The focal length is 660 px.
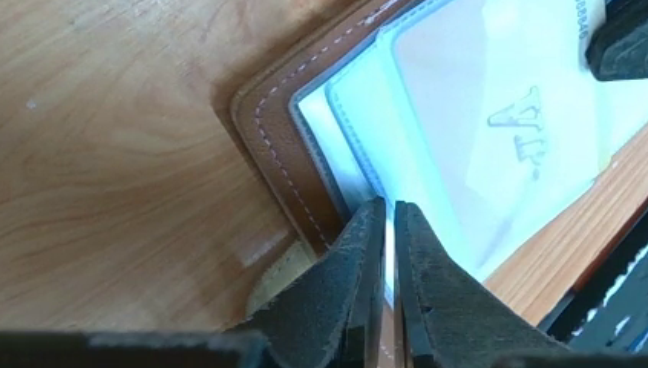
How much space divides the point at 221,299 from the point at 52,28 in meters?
0.066

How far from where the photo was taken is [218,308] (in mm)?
142

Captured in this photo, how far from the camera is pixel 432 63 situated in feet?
0.452

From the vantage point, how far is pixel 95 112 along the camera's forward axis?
0.107 metres

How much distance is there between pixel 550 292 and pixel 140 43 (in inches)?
7.29

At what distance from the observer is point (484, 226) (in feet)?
0.573

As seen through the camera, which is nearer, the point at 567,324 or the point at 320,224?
the point at 320,224

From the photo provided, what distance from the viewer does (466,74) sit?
5.67 inches

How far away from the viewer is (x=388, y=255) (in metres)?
0.147

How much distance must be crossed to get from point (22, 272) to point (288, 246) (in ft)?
0.174

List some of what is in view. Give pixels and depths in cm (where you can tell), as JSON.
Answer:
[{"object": "clear plastic sleeve", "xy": [369, 109]}, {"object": "cream plastic card", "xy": [506, 92], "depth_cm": 15.3}]

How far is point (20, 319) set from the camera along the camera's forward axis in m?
0.116

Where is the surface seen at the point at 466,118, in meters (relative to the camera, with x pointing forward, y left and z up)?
(0.151, -0.033, 0.015)

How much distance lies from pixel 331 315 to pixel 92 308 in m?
0.056

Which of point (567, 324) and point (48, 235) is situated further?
point (567, 324)

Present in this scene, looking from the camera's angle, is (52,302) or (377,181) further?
(377,181)

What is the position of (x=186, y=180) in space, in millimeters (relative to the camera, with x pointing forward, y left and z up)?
(123, 24, 1)

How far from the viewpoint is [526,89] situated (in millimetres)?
157
